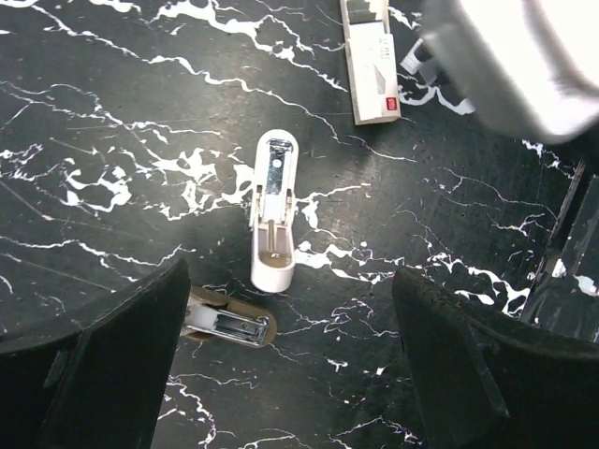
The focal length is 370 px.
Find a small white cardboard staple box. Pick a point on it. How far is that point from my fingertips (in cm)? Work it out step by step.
Where the fingertips would meet: at (288, 273), depth ~ 14.9 cm
Small white cardboard staple box: at (369, 39), depth ~ 23.5 cm
Ahead = object depth - fingertip depth = 23.5 - 14.9 = 8.6 cm
Right of the fingertips ~ 5.1 cm
Down from the fingertips ~ -13.9 cm
Distance = sqrt(ahead**2 + right**2 + down**2) = sqrt(8.6**2 + 5.1**2 + (-13.9)**2) = 17.1 cm
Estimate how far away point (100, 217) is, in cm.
23.9
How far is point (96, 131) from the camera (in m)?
0.23
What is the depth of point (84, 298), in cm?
24.2
